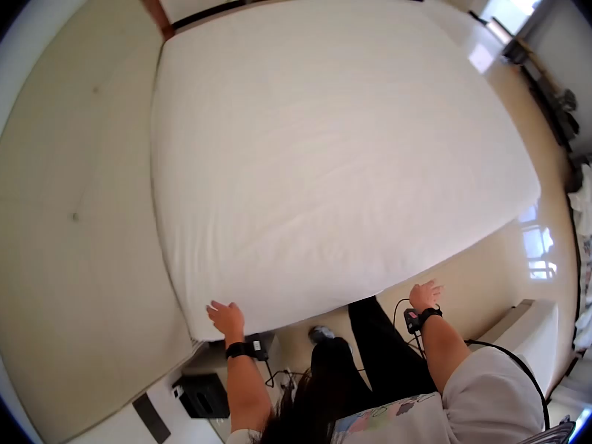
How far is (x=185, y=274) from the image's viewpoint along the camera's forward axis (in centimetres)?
70.6

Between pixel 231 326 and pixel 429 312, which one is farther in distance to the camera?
pixel 231 326

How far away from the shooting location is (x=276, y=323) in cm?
68.5

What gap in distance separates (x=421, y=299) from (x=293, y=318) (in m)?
0.402

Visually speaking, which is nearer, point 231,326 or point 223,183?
point 231,326

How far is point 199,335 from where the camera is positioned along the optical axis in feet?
2.304

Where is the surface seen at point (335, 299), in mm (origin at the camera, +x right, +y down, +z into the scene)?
(127, 253, 704)

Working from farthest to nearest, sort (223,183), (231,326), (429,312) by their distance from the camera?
(223,183), (231,326), (429,312)

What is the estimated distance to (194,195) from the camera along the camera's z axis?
756 mm

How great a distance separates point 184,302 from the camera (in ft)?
2.256

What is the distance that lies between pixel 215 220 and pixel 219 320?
328 mm

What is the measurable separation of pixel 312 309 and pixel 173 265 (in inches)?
19.80

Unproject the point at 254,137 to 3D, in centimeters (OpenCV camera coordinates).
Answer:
(-16.7, -33.5, 84.6)

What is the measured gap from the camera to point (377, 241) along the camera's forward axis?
2.347ft

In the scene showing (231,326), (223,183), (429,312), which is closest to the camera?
(429,312)

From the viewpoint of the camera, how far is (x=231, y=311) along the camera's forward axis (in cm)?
57.9

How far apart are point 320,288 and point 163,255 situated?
1.866 ft

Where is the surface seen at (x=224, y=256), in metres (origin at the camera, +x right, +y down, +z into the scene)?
(-0.234, 0.113, 0.710)

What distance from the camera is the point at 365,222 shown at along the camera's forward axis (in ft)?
2.341

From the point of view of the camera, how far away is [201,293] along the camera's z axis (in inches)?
27.72

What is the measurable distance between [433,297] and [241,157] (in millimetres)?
822

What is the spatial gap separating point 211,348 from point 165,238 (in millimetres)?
710
